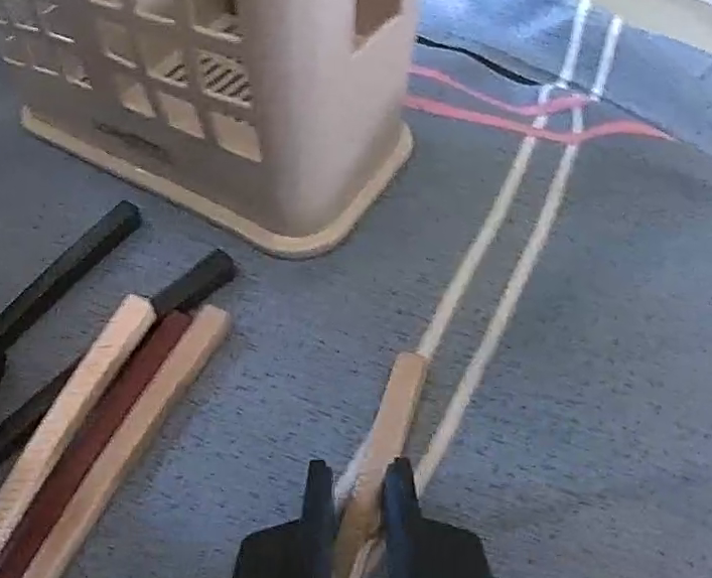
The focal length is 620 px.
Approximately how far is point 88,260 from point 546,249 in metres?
0.12

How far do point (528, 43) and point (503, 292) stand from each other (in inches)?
4.21

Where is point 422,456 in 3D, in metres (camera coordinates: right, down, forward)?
(0.014, 0.036, 0.131)

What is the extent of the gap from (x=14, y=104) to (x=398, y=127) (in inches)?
5.58

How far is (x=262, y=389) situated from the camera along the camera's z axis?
0.14m

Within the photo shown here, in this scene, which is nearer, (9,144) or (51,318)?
(51,318)

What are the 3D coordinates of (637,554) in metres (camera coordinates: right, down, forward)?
(0.061, 0.056, 0.114)

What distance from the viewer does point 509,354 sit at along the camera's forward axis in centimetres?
14.3

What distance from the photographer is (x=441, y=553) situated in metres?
0.09

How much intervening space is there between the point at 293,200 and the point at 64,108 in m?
0.09

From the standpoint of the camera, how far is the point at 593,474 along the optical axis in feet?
0.41

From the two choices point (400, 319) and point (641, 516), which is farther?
point (400, 319)

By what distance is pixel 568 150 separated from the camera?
17.7 centimetres

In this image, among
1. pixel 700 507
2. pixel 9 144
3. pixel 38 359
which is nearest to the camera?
pixel 700 507

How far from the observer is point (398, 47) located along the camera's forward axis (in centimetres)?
14.7

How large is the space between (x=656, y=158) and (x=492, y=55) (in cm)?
7.5

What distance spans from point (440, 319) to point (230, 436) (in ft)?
0.19

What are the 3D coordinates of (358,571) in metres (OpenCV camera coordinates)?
(0.000, 0.057, 0.117)

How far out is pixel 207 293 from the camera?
6.09 inches

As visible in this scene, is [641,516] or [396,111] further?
[396,111]

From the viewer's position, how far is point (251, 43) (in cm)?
11.1

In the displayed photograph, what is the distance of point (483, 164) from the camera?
0.590 feet

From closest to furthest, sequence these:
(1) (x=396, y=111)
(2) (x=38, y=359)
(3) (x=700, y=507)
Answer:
(3) (x=700, y=507), (2) (x=38, y=359), (1) (x=396, y=111)
